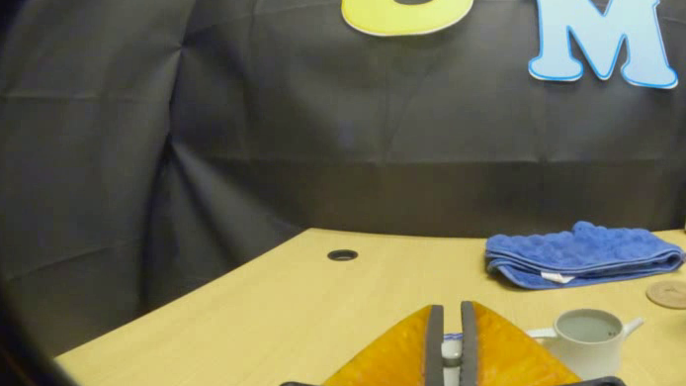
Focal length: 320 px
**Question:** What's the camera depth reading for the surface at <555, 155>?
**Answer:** approximately 52.6 cm

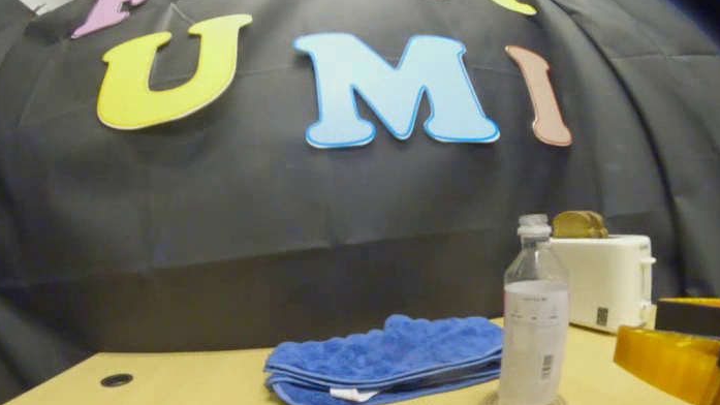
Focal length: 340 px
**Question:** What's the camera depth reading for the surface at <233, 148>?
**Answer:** approximately 55.3 cm

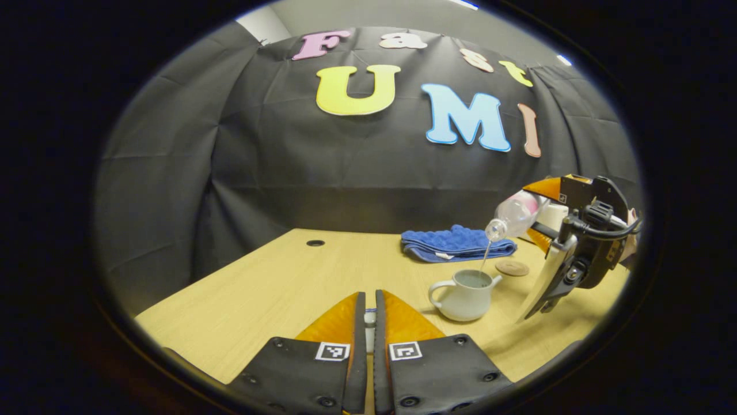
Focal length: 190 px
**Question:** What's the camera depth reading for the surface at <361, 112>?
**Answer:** approximately 57.8 cm

